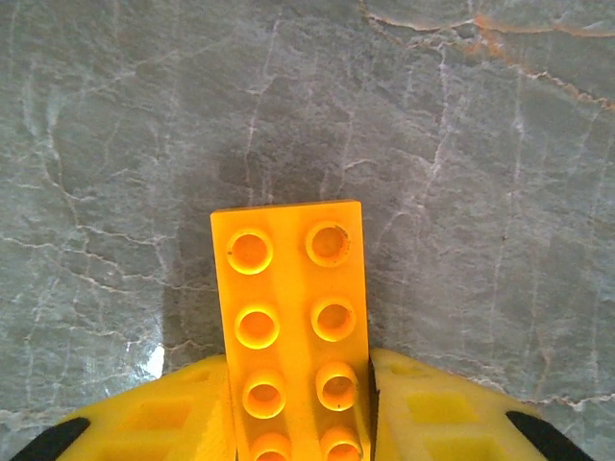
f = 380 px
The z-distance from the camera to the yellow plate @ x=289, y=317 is 7.9 centimeters.
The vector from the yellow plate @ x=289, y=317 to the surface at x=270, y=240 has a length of 1.7 centimeters.
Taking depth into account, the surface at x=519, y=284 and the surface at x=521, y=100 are 4.5 centimeters apart.
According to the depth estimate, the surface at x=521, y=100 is 8.8 centimeters from the camera.
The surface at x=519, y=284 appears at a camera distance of 9.5 centimeters.
